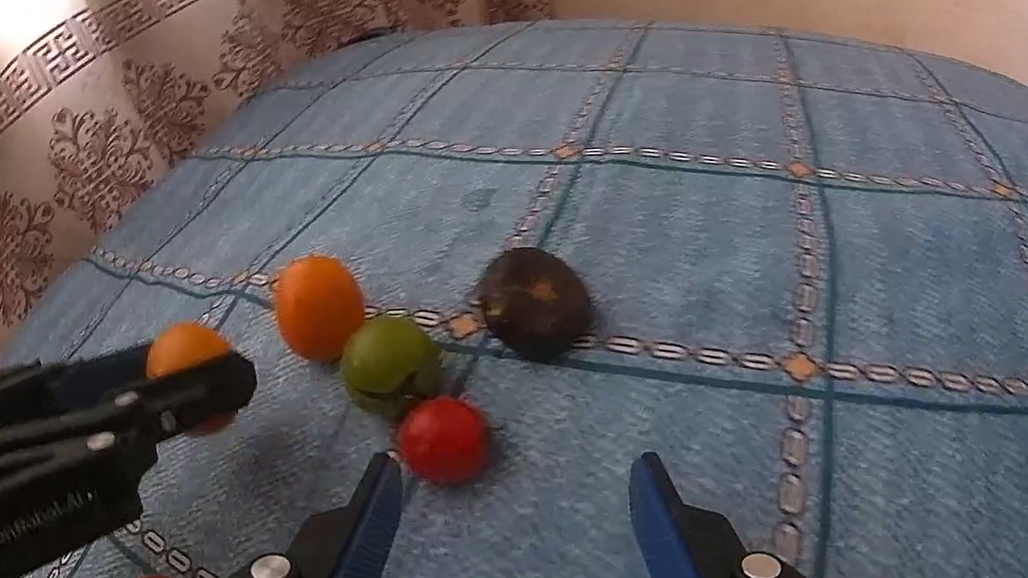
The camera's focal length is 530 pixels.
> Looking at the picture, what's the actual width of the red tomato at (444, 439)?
Just about 2.7 cm.
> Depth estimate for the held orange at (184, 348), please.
Depth: 15.4 cm.
